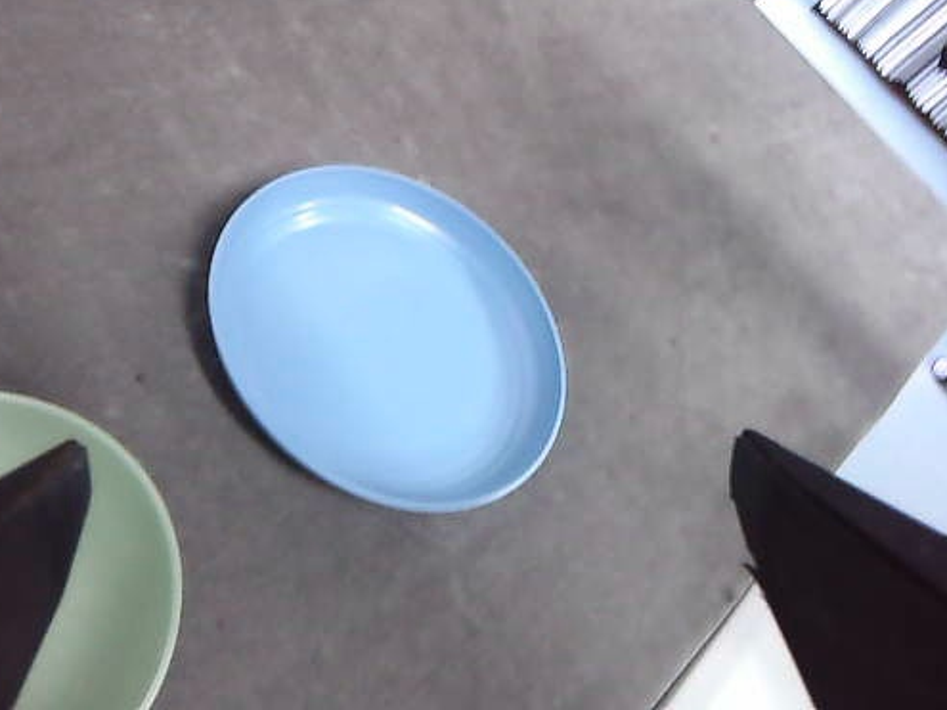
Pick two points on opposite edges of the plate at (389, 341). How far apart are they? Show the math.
True size ≈ 19.7 cm
Edge pixels: (248, 199), (526, 478)
Apparent size = √((526 - 248)² + (478 - 199)²) = 394 px
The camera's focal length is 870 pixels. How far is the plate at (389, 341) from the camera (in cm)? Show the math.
Depth = focal length · true size / apparent size = 870 · 19.7 / 394 = 43.5 cm
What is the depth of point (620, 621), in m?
0.432
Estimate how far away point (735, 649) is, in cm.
45.6
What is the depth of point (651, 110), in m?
0.735
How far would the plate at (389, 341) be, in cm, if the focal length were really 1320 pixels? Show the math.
Depth = focal length · true size / apparent size = 1320 · 19.7 / 394 = 66.0 cm
